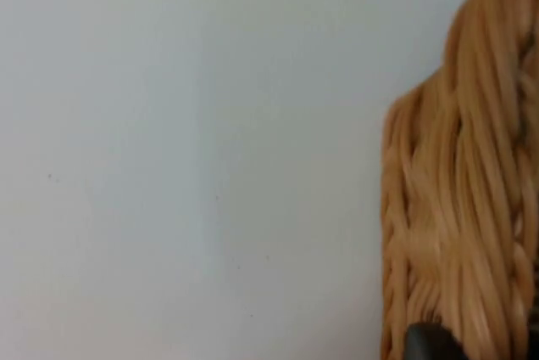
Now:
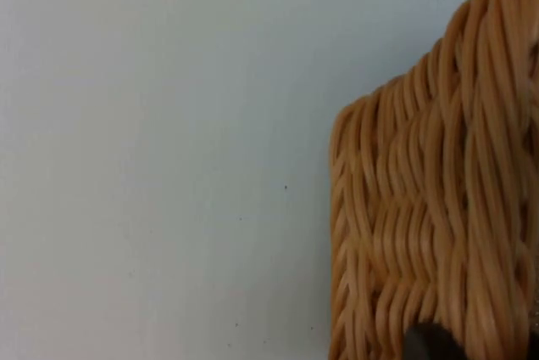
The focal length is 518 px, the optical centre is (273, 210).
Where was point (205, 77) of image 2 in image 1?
[309, 37]
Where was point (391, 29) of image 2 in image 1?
out of view
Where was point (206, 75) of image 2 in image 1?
[309, 34]
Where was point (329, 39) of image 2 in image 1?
out of view
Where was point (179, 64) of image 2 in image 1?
[272, 27]
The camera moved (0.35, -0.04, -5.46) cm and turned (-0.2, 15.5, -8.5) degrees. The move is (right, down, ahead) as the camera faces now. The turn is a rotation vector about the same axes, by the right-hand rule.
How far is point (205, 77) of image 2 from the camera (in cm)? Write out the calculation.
Match in image 1: (309, 37)
Lens distortion: small
Without the rotation = (309, 37) rotated by (0.2, -15.5, 8.5) degrees = (194, 30)
Shift in y = 30 − 77 = -47 px
Pixels from centre = 30 − 210 = -180 px
Depth = (focal length × move down − pixels from centre × move ahead) ÷ shift = (518 × (-0.04) − (-180) × (-5.46)) ÷ (-47) = (-20.72 − 982.8) ÷ (-47) = -1003.52 ÷ (-47) = 21.4 cm
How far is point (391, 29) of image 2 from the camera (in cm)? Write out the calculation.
Match in image 1: out of view, so can't triangulate
Depth ≈ 27.3 cm
